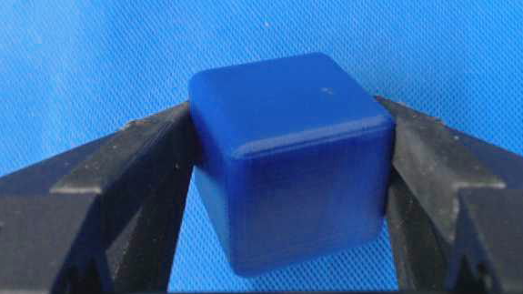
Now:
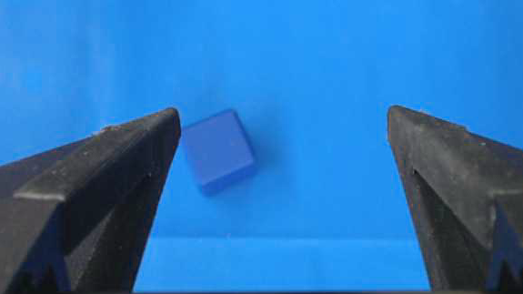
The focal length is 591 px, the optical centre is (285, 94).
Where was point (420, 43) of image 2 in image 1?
out of view
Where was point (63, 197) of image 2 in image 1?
on the gripper
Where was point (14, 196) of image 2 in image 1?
on the gripper
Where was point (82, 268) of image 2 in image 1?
on the gripper
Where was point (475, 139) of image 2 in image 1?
on the gripper
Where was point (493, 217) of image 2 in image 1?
on the gripper
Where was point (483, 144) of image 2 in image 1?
on the gripper
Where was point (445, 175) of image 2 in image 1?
on the gripper
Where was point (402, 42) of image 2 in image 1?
out of view
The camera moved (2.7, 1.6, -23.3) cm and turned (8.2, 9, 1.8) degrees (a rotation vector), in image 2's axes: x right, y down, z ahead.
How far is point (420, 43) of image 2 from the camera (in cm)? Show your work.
Same point in image 1: out of view, so can't triangulate
Estimated depth: about 44.9 cm
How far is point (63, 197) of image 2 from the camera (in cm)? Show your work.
Same point in image 1: it moves with the camera, so can't triangulate
Estimated depth: about 9.2 cm
